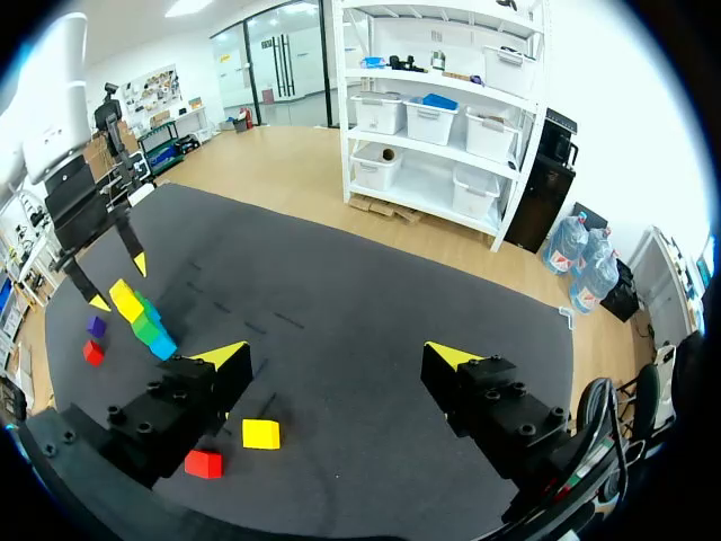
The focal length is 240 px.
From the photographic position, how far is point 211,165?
260.3cm

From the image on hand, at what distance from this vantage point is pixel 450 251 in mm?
1384

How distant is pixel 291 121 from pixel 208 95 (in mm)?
1921

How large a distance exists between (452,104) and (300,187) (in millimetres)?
1394

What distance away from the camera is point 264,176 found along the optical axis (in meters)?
2.18

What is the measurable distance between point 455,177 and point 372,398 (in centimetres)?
139.6

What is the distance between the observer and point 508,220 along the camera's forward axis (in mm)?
1201

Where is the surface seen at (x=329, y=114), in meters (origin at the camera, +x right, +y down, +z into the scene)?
(-0.221, -2.236, 3.114)

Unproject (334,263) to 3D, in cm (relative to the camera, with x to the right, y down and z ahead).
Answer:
(-1.5, 0.2, 35.5)

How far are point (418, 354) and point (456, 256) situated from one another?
49.80 inches

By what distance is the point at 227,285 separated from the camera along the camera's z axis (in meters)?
0.33

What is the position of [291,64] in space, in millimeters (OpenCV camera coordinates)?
(-815, -3038, 2666)

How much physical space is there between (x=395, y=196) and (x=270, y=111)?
337.1 cm

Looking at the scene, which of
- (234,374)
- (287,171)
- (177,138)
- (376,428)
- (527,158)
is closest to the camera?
(234,374)

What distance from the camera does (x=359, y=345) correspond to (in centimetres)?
26.7

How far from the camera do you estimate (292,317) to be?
29.6cm

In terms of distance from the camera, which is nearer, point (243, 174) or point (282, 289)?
point (282, 289)

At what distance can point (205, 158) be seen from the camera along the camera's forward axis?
2.83m

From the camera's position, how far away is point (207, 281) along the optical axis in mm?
340

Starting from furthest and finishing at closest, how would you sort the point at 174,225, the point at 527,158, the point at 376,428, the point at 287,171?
the point at 287,171, the point at 527,158, the point at 174,225, the point at 376,428

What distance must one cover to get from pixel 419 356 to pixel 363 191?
1.50m

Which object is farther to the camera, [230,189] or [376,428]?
[230,189]

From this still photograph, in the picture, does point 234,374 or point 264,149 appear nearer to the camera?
point 234,374
